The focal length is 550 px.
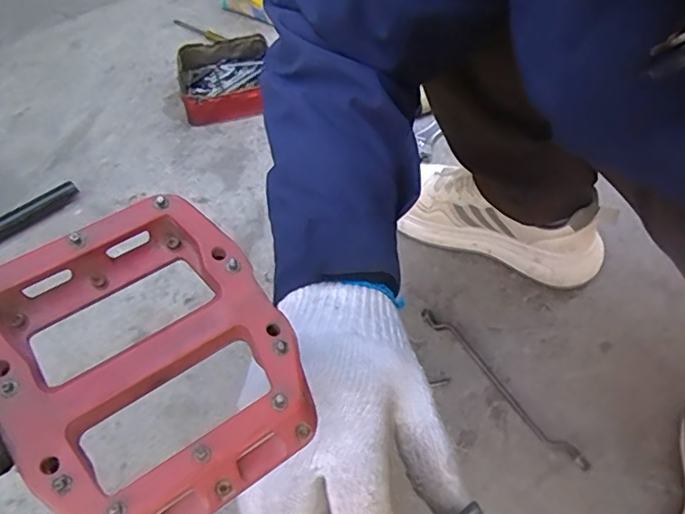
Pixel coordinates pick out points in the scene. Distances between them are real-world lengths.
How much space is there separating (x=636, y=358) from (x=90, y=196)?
71.9 centimetres

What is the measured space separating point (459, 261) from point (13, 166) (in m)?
0.66

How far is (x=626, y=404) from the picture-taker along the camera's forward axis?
56.6 cm

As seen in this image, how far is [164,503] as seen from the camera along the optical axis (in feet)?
0.61

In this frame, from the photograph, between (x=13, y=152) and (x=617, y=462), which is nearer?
(x=617, y=462)

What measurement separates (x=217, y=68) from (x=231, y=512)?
0.68 metres

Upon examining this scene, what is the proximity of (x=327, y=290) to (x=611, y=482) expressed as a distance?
38.5 centimetres

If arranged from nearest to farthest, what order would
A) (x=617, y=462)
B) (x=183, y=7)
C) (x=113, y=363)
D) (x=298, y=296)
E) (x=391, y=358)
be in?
(x=113, y=363), (x=391, y=358), (x=298, y=296), (x=617, y=462), (x=183, y=7)

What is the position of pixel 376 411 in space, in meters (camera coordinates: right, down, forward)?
(0.016, 0.071, 0.254)

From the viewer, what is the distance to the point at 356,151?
1.117 ft

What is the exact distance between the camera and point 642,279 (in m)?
0.65

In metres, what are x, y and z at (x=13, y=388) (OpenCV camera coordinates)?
(-0.109, 0.044, 0.186)

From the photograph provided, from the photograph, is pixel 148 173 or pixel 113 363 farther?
pixel 148 173

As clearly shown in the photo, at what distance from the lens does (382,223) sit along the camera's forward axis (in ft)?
1.12

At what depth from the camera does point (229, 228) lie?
73.6 centimetres

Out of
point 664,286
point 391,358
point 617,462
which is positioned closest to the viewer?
point 391,358

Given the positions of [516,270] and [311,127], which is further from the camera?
[516,270]

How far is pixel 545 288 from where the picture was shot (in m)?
0.65

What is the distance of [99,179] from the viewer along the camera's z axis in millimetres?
799

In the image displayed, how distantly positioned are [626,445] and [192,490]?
19.35 inches

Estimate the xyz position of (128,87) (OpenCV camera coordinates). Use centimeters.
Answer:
(-35.5, -28.1, 92.6)

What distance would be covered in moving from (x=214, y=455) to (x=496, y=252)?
0.53 metres

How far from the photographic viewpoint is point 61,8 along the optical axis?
1.10 metres
